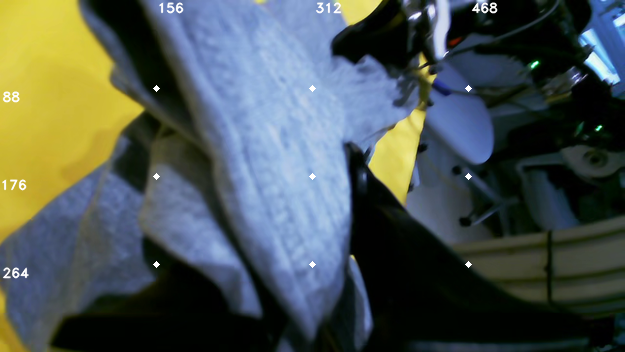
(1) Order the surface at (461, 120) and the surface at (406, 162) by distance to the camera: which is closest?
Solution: surface at (406, 162)
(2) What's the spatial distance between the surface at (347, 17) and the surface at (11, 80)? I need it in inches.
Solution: 13.8
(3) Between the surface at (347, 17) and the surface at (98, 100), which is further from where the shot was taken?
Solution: surface at (347, 17)
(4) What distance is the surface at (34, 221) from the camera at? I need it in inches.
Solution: 5.0
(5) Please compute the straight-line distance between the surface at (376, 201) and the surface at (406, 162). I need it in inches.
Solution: 10.7
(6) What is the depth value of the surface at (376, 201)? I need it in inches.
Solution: 3.4
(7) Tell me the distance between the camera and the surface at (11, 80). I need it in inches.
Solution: 5.7
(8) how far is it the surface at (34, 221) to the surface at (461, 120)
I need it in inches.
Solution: 49.8
